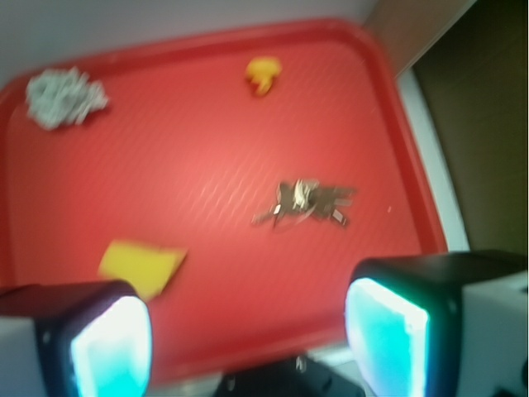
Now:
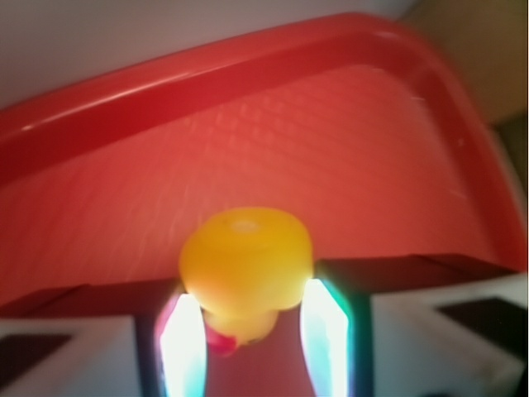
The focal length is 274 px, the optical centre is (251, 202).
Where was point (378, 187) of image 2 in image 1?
[329, 92]
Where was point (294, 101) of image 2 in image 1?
[299, 52]
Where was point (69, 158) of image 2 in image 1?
[212, 57]
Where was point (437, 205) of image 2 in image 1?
[359, 107]
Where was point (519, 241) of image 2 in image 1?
[403, 131]
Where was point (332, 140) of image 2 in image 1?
[312, 69]
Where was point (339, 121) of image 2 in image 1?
[317, 62]
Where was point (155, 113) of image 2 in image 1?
[243, 47]
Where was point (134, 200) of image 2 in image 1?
[230, 74]
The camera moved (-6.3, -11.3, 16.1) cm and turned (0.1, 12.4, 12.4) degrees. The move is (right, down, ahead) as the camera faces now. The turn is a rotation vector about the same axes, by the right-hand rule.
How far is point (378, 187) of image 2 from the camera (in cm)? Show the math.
Match in image 1: (329, 92)
Lens distortion: small
Without the rotation = (329, 92) rotated by (-0.1, -12.4, -12.4) degrees = (244, 88)
Disparity in x = 244 − 378 = -134 px
Pixels from centre = 244 − 251 = -7 px
Depth = (focal length × move right − pixels from centre × move ahead) / disparity = (274 × (-6.3) − (-7) × 16.1) / (-134) = (-1726.2 − (-112.7)) / (-134) = -1613.5 / (-134) = 12.0 cm
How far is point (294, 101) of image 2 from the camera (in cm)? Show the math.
Match in image 1: (299, 52)
Lens distortion: small
Without the rotation = (299, 52) rotated by (-0.1, -12.4, -12.4) degrees = (207, 52)
Disparity in x = 207 − 294 = -87 px
Pixels from centre = 207 − 251 = -44 px
Depth = (focal length × move right − pixels from centre × move ahead) / disparity = (274 × (-6.3) − (-44) × 16.1) / (-87) = (-1726.2 − (-708.4)) / (-87) = -1017.8 / (-87) = 11.7 cm
